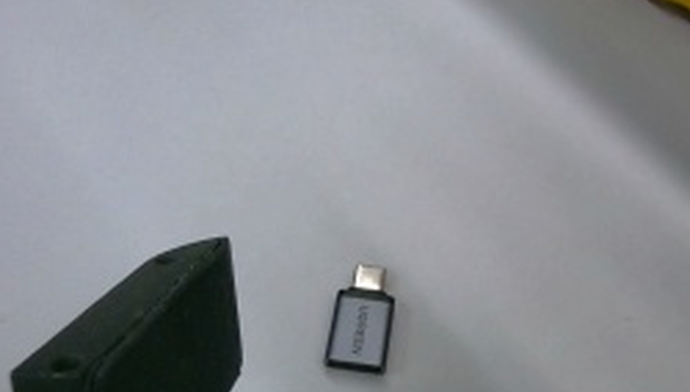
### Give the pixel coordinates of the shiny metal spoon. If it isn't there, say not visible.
not visible

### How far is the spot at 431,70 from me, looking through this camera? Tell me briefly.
Depth: 7.5 in.

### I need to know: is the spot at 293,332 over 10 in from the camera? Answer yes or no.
No.

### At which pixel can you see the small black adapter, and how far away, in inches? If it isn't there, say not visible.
360,327, 5.7 in

